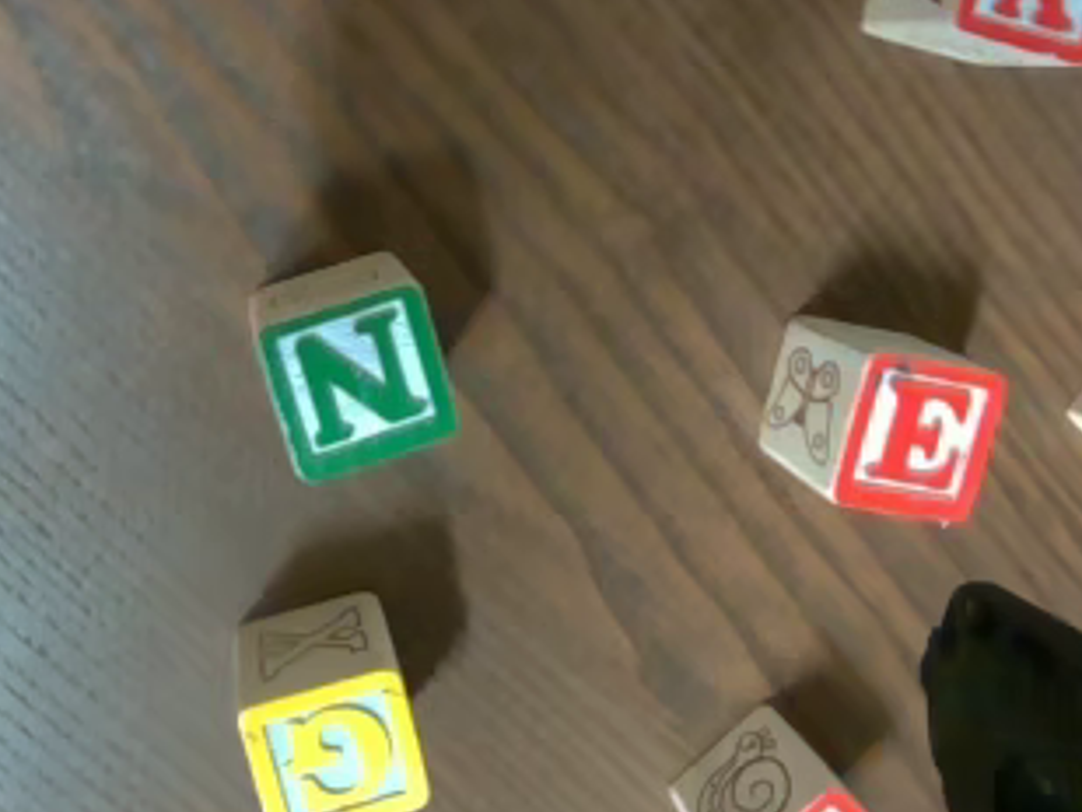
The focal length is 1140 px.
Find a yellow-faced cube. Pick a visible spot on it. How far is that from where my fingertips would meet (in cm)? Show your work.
Where the fingertips would meet: pixel (376, 651), depth ≈ 9.5 cm
Yellow-faced cube: pixel (327, 726), depth ≈ 20.5 cm
Ahead = object depth - fingertip depth = 20.5 - 9.5 = 11.0 cm
Right of the fingertips ≈ -1.0 cm
Down from the fingertips ≈ 5.3 cm
Distance = sqrt(ahead^2 + right^2 + down^2) = sqrt(11.0^2 + (-1.0)^2 + 5.3^2) = 12.3 cm
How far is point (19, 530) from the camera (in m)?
0.221
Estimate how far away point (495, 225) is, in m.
0.225
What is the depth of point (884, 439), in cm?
21.2
